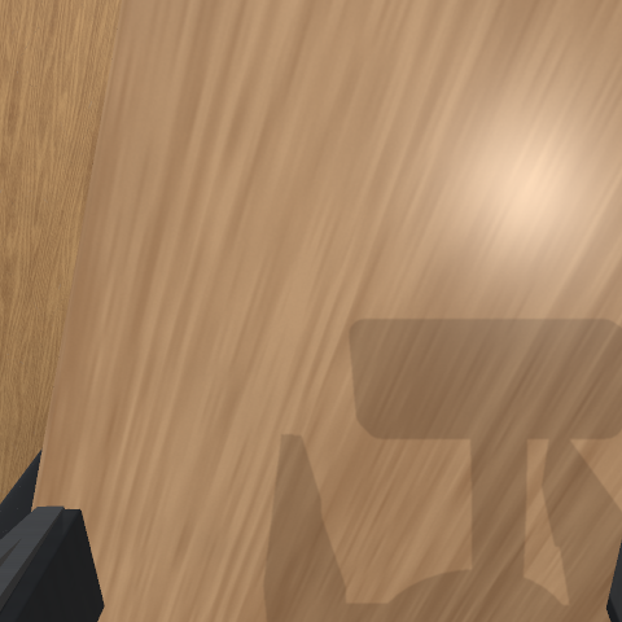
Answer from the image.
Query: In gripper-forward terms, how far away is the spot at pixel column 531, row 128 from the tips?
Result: approximately 9.4 cm
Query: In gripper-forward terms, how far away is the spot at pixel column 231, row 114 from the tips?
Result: approximately 9.5 cm
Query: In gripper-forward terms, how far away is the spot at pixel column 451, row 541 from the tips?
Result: approximately 9.6 cm
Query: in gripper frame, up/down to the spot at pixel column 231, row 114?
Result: up 3.9 cm
